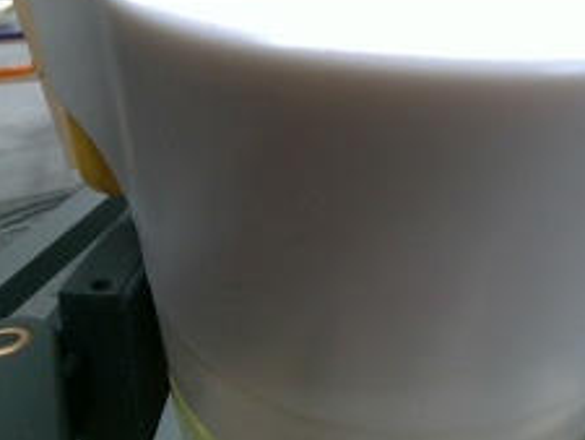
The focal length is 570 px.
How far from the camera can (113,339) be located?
7.6 centimetres

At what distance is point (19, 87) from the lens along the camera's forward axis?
238.0 cm

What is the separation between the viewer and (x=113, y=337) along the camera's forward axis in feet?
0.247

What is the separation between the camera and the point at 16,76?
1.832 meters

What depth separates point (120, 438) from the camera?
79mm

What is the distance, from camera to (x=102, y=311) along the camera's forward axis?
75 mm
